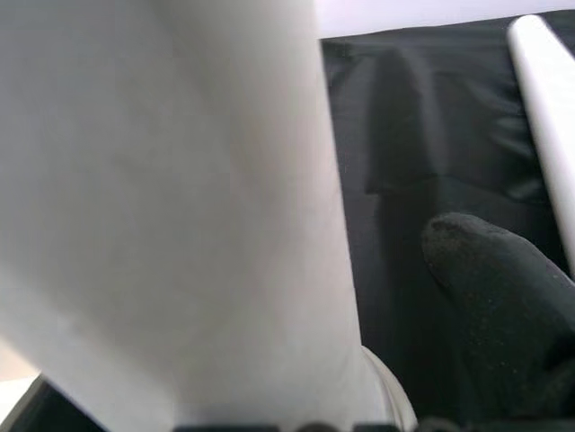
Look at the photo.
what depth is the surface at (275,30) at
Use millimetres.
Approx. 81 millimetres.
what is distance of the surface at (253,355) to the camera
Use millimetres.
Approx. 69 millimetres.
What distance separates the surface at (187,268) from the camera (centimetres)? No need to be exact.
Approx. 6 centimetres.
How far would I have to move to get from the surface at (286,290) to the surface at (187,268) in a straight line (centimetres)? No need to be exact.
Approx. 2 centimetres.
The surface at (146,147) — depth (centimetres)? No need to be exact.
Approx. 5 centimetres.
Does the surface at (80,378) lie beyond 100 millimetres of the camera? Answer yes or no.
No.
